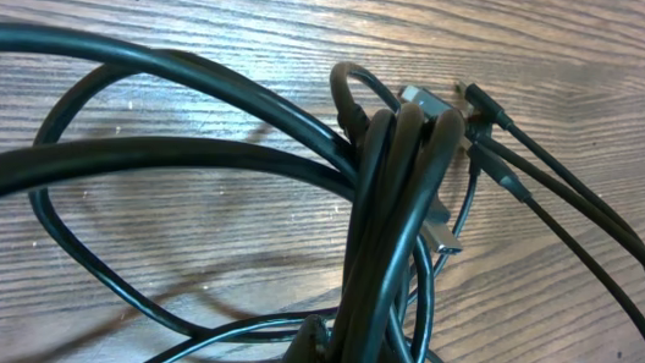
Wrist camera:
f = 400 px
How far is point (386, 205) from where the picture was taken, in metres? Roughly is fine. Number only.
0.08

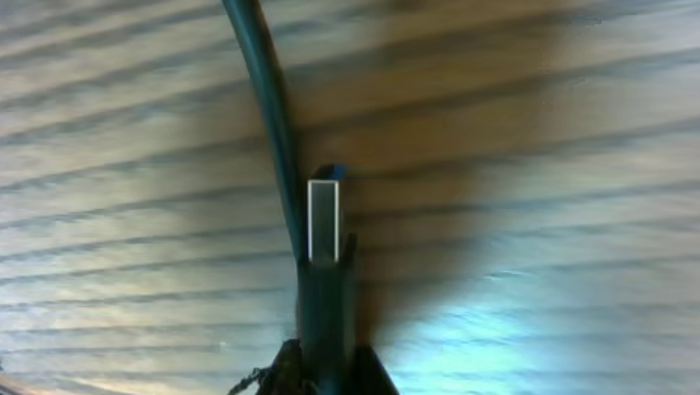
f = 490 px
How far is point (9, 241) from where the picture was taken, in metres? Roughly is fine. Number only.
0.10

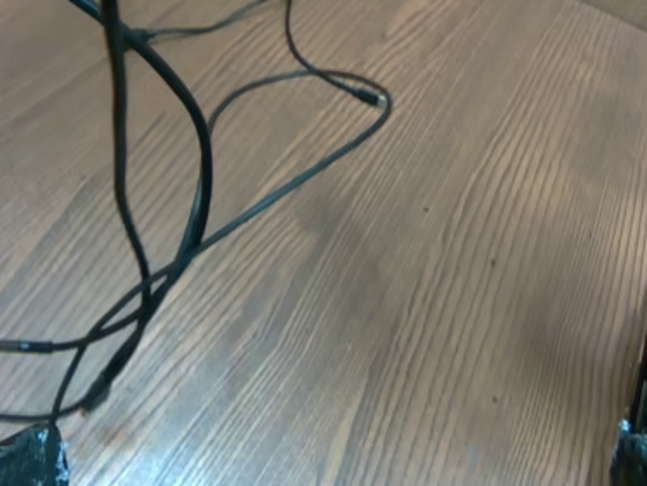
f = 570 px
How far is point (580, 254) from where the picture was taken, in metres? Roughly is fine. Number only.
0.53

